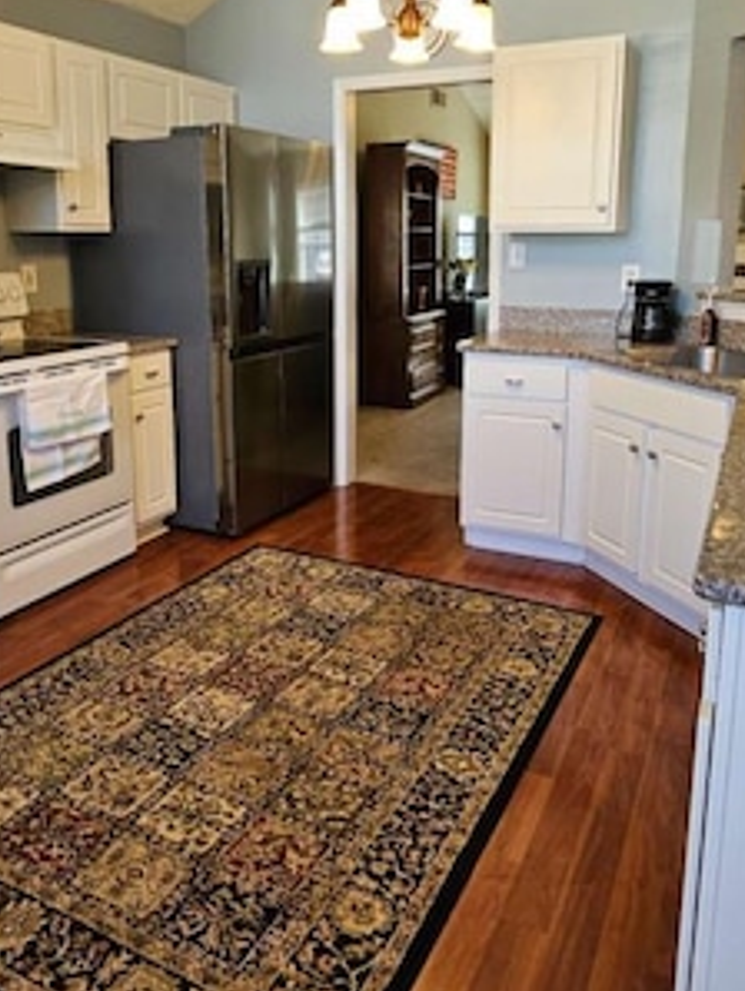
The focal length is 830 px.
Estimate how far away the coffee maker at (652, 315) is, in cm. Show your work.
Opposite edges: (649, 278), (649, 344)
True size: about 27.5 cm
Apparent size = 344 - 278 = 66 px
Depth = focal length * true size / apparent size = 830 * 27.5 / 66 = 345.8 cm
